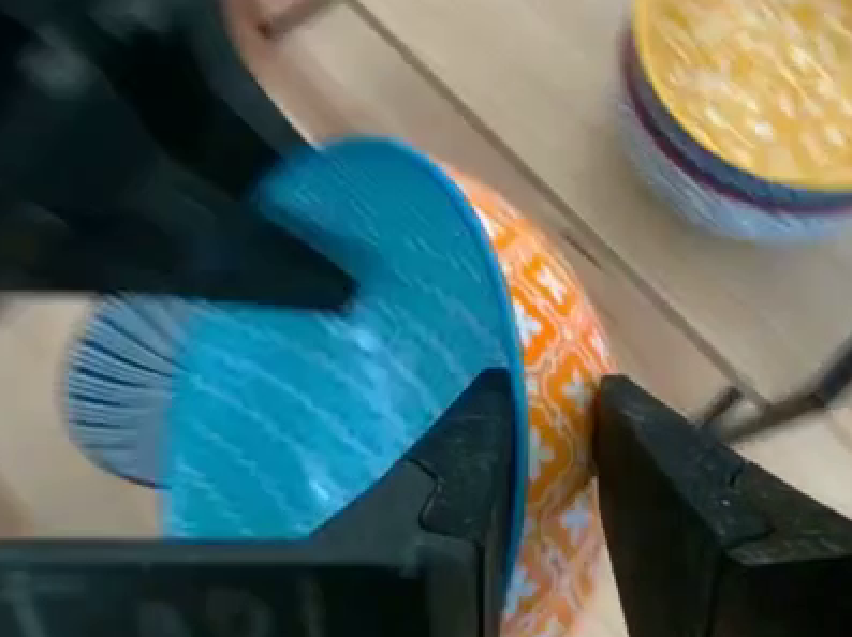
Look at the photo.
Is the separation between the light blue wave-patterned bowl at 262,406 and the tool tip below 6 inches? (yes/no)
yes
